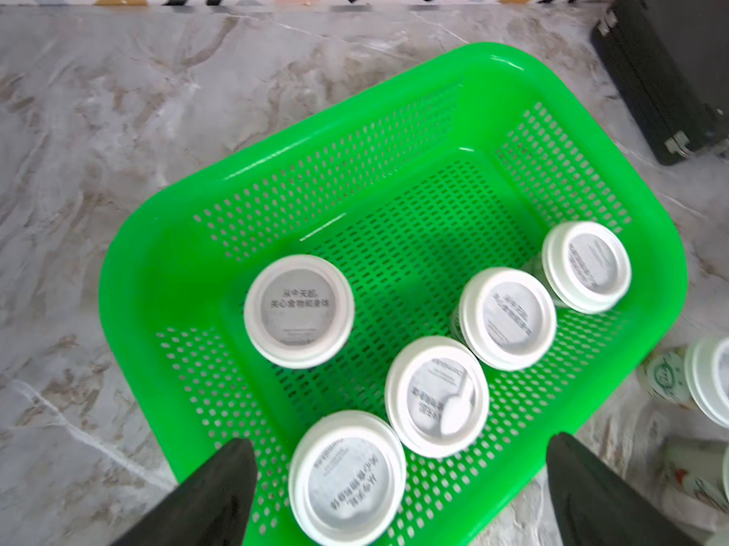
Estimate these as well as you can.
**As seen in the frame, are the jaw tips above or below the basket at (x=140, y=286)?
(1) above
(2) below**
2

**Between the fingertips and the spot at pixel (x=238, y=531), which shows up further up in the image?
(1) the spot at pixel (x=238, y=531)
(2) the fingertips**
2

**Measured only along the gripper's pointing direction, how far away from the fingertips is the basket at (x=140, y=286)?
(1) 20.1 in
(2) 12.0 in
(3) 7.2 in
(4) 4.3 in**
4

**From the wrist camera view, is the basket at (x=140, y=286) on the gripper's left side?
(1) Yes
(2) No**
1

